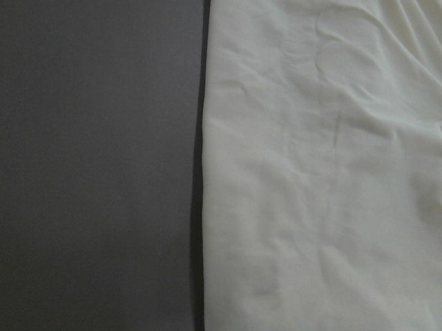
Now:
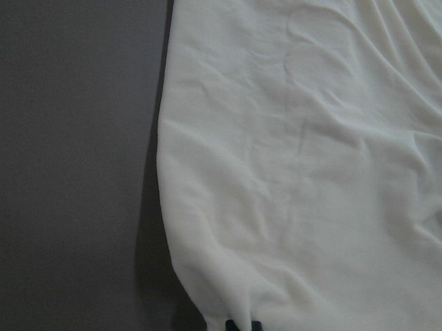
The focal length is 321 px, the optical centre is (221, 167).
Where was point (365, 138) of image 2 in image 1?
[396, 130]
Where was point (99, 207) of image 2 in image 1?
[155, 201]
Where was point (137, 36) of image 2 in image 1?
[180, 42]
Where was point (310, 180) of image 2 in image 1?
[346, 171]
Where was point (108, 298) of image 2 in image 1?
[167, 286]
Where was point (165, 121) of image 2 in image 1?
[209, 120]
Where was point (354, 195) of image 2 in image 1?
[388, 185]
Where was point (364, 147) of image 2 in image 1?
[395, 138]
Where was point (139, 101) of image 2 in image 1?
[185, 102]
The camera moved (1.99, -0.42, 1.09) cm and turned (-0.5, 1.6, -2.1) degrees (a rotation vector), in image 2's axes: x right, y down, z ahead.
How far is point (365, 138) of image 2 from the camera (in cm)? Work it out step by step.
Same point in image 1: (396, 130)
Lens distortion: small
With the camera's turn undone = (396, 130) rotated by (0.5, -1.6, 2.1) degrees = (386, 134)
Parallax in x = 386 − 365 = 21 px
Pixels from centre = 386 − 221 = 165 px
Depth = (focal length × move right − pixels from centre × move ahead) ÷ parallax = (321 × 1.99 − 165 × 1.09) ÷ 21 = (638.79 − 179.85) ÷ 21 = 458.94 ÷ 21 = 21.9 cm
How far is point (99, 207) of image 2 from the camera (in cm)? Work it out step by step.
Same point in image 1: (155, 201)
Lens distortion: small
With the camera's turn undone = (155, 201) rotated by (0.5, -1.6, 2.1) degrees = (145, 196)
Parallax in x = 145 − 99 = 46 px
Pixels from centre = 145 − 221 = -76 px
Depth = (focal length × move right − pixels from centre × move ahead) ÷ parallax = (321 × 1.99 − (-76) × 1.09) ÷ 46 = (638.79 − (-82.84)) ÷ 46 = 721.63 ÷ 46 = 15.7 cm
